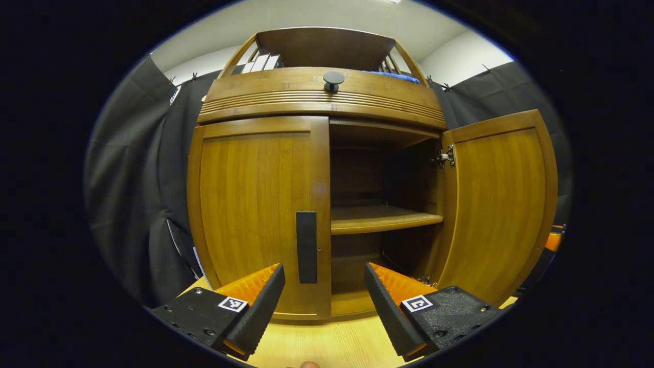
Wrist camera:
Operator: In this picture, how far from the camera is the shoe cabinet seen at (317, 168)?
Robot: The depth is 27.1 cm.
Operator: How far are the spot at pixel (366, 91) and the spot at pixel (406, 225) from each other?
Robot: Looks like 32.9 cm.
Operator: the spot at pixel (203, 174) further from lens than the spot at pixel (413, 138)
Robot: no
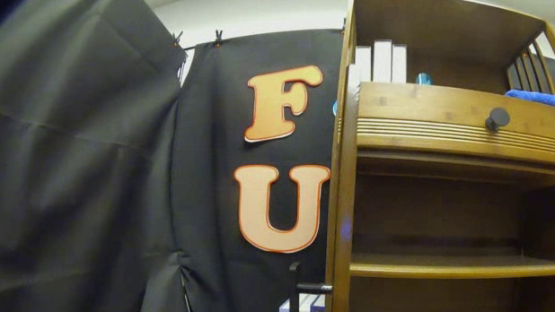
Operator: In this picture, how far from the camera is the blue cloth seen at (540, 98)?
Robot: The depth is 43.0 cm.
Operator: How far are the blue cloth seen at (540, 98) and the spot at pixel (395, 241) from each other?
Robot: Looks like 58.1 cm.
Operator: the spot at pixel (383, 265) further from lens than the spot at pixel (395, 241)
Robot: no
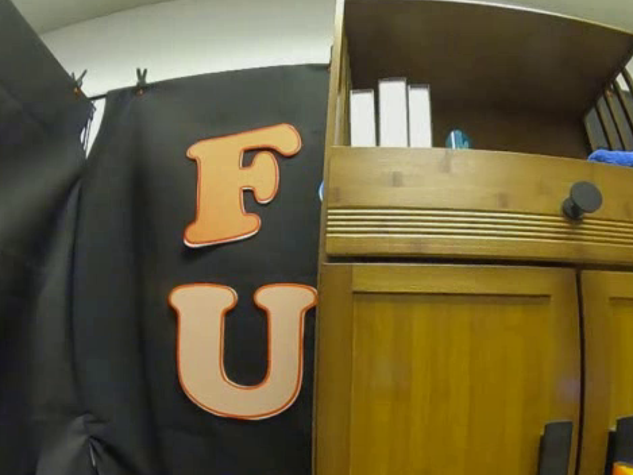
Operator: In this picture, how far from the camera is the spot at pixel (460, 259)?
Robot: The depth is 43.7 cm.
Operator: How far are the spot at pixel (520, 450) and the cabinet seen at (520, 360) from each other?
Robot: Looks like 10.8 cm.
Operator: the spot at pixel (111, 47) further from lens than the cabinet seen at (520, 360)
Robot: yes
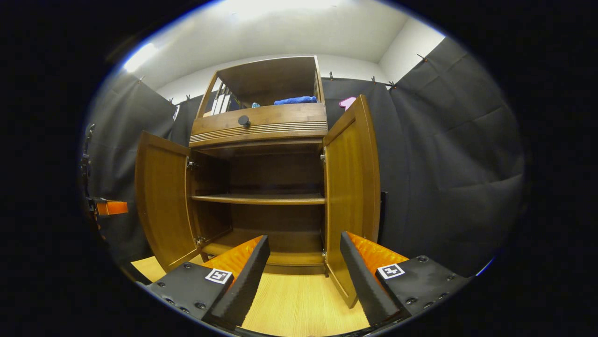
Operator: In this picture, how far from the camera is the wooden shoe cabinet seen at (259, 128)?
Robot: The depth is 50.5 cm.
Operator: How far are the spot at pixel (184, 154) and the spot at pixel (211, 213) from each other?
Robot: Looks like 36.5 cm.
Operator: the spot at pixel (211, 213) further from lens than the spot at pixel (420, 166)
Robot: no
